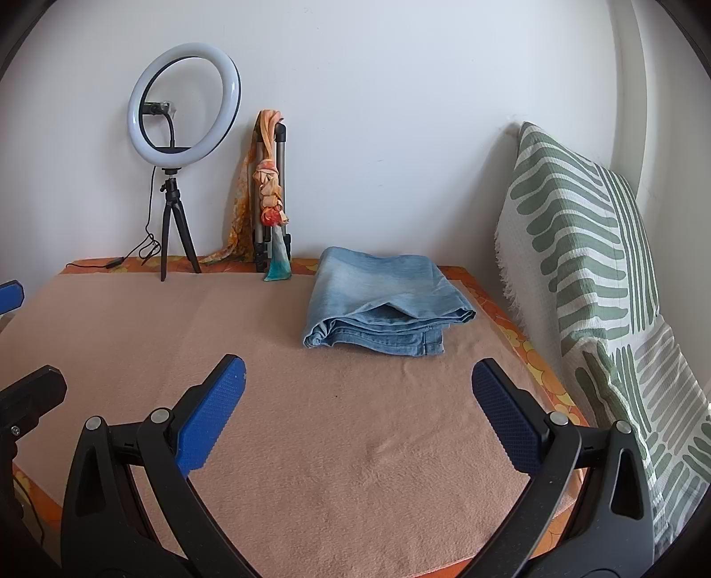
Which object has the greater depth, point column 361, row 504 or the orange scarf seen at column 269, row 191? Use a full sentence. Between the orange scarf seen at column 269, row 191 and point column 361, row 504, the one that lies farther from the camera is the orange scarf seen at column 269, row 191.
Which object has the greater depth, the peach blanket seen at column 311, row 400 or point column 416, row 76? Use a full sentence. Between point column 416, row 76 and the peach blanket seen at column 311, row 400, the one that lies farther from the camera is point column 416, row 76.
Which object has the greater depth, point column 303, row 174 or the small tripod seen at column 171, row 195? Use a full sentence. Between the small tripod seen at column 171, row 195 and point column 303, row 174, the one that lies farther from the camera is point column 303, row 174.
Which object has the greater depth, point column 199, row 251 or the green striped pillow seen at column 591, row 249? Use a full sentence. Between the green striped pillow seen at column 591, row 249 and point column 199, row 251, the one that lies farther from the camera is point column 199, row 251.
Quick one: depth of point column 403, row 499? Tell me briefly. Point column 403, row 499 sits 19.7 cm from the camera.
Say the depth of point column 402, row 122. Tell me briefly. Point column 402, row 122 is at a depth of 49.5 cm.
